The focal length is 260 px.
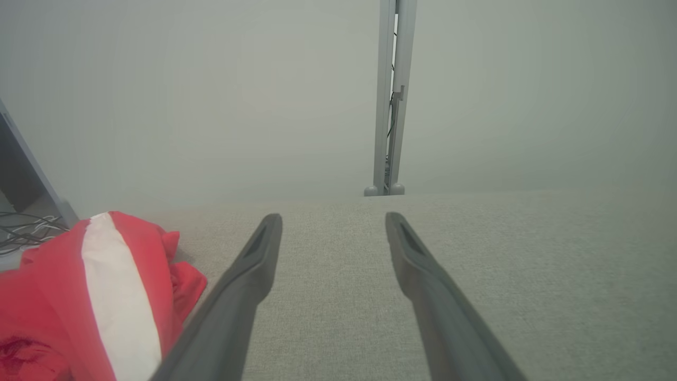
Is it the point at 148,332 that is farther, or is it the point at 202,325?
the point at 148,332

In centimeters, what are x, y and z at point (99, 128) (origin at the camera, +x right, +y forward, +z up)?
(-61.4, 63.4, 19.0)

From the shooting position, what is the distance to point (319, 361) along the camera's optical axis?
20.9 centimetres

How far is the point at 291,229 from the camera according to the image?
1.210 feet

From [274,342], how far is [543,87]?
0.780 m

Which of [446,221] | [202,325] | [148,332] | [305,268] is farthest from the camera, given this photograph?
[446,221]

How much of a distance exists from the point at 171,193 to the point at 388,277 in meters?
0.714

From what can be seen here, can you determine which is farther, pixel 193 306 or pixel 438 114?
pixel 438 114

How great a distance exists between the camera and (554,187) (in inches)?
29.54

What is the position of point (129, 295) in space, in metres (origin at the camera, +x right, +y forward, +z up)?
(-0.175, 0.209, -0.077)

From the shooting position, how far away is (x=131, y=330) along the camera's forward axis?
0.188 meters

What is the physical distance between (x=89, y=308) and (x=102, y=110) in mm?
647

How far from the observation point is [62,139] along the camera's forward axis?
645 mm

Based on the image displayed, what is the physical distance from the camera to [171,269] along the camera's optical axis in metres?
0.271

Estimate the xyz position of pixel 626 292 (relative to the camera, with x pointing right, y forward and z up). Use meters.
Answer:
(0.291, 0.248, -0.091)

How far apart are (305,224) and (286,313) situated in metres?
0.150

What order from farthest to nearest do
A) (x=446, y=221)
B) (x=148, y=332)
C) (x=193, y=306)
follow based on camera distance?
(x=446, y=221) → (x=193, y=306) → (x=148, y=332)

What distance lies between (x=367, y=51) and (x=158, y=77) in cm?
47.9

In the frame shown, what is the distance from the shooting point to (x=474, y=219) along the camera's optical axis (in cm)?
36.8

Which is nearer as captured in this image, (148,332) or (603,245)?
(148,332)

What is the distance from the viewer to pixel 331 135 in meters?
0.659

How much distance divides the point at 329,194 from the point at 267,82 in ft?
1.068

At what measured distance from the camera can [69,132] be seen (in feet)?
2.089
